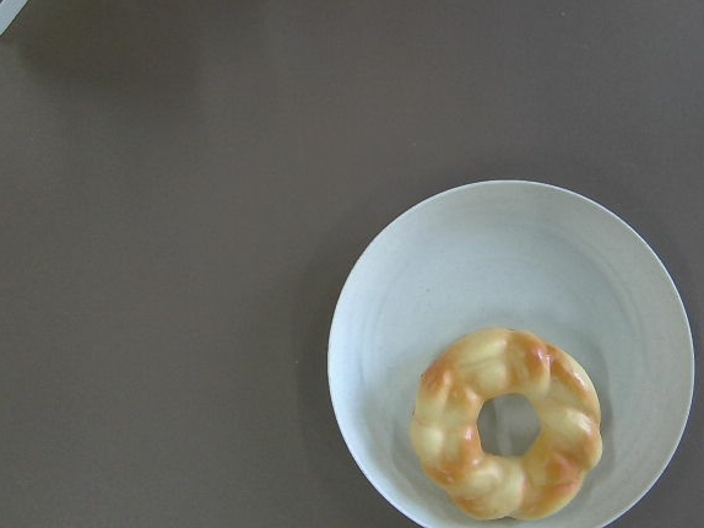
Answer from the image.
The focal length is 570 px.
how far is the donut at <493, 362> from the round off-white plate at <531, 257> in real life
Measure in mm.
70 mm
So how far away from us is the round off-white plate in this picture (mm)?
341 mm
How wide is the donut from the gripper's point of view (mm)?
100 mm
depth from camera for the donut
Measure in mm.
312 mm
